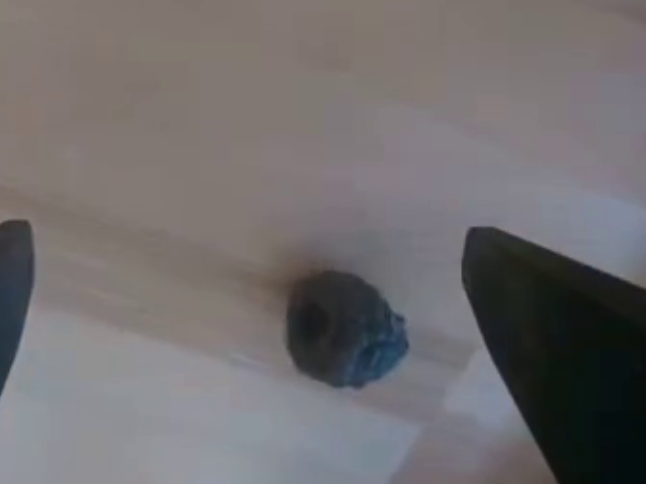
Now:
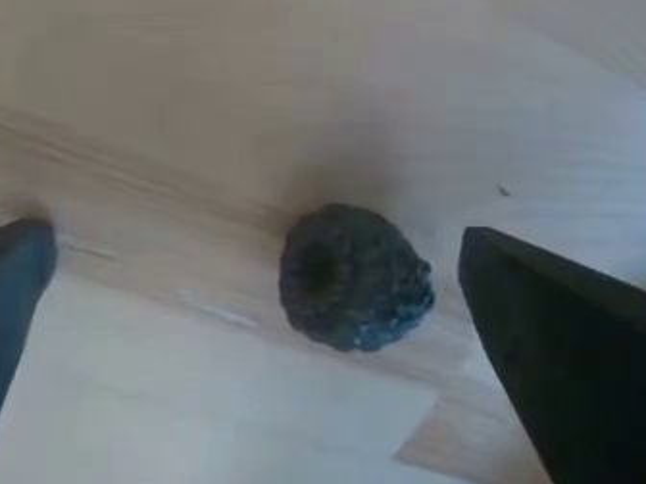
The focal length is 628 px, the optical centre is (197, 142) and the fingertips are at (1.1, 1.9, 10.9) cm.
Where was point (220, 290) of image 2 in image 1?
[235, 338]
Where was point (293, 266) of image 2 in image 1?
[295, 318]
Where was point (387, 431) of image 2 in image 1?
[381, 454]
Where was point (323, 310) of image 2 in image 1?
[319, 353]
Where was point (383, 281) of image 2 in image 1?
[365, 330]
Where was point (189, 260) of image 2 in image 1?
[213, 314]
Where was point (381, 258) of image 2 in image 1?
[363, 312]
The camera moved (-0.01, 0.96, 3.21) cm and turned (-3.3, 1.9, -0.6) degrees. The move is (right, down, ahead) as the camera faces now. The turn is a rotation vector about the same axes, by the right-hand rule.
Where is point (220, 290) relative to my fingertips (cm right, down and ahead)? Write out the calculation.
Same point in image 1: (235, 338)
Lens distortion: small
Corrected for the turn = (235, 338) rotated by (3.3, -1.9, 0.6) degrees = (212, 299)
Shift in y = 299 − 290 = 9 px, too small to triangulate
Depth ≈ 11.6 cm
Right of the camera = (x − centre x) × depth ÷ focal length = (220 − 197) × 11.6 ÷ 628 = 0.4 cm
Down from the camera = (y − centre y) × depth ÷ focal length = (290 − 142) × 11.6 ÷ 628 = 2.7 cm
Offset = (right, down, depth) − fingertips = (0.4, 2.7, 11.6) − (1.1, 1.9, 10.9) = (-0.7, 0.8, 0.7) cm
Between the fingers? maybe
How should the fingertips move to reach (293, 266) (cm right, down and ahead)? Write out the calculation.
Same point in image 1: (295, 318)
Lens distortion: small
Corrected for the turn = (295, 318) rotated by (3.3, -1.9, 0.6) degrees = (271, 280)
Shift in x = 271 − 293 = -22 px
Pixels from centre = 271 − 197 = 74 px
Depth = (focal length × move right − pixels from centre × move ahead) ÷ shift = (628 × (-0.01) − 74 × 3.21) ÷ (-22) = (-6.28 − 237.54) ÷ (-22) = -243.82 ÷ (-22) = 11.1 cm
Right of the camera = (x − centre x) × depth ÷ focal length = (293 − 197) × 11.1 ÷ 628 = 1.7 cm
Down from the camera = (y − centre y) × depth ÷ focal length = (266 − 142) × 11.1 ÷ 628 = 2.2 cm
Offset = (right, down, depth) − fingertips = (1.7, 2.2, 11.1) − (1.1, 1.9, 10.9) = (0.6, 0.3, 0.2) cm
Between the fingers? yes
